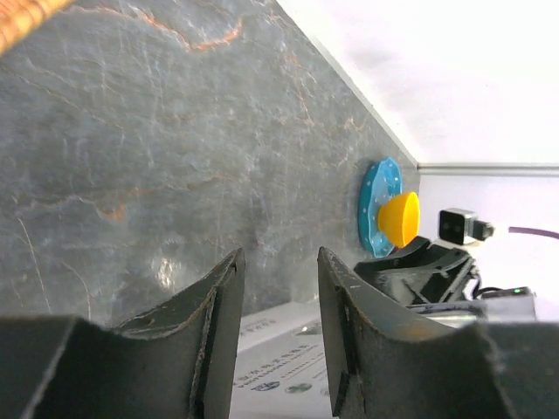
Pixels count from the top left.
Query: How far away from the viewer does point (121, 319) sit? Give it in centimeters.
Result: About 25.8 cm.
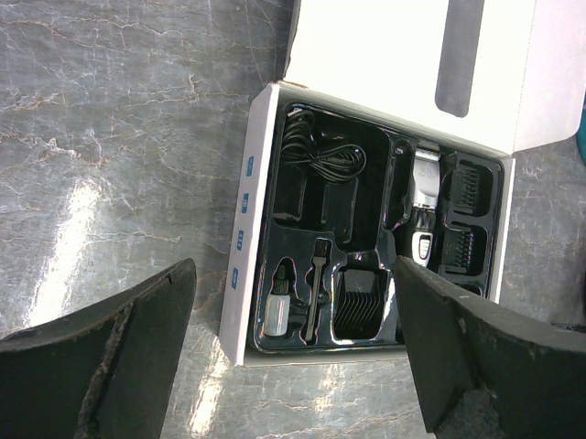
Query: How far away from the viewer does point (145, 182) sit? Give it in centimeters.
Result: About 27.9 cm.
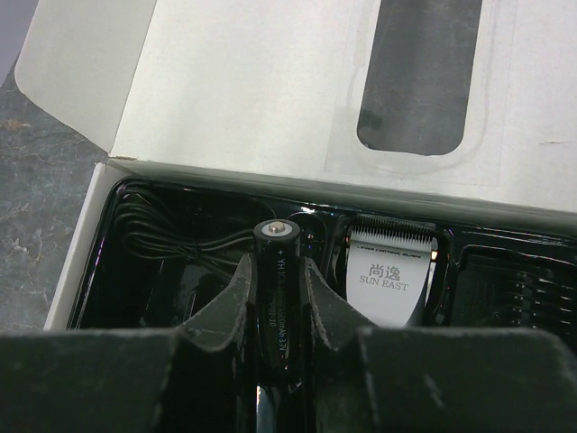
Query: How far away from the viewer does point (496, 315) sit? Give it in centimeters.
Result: About 14.1 cm.
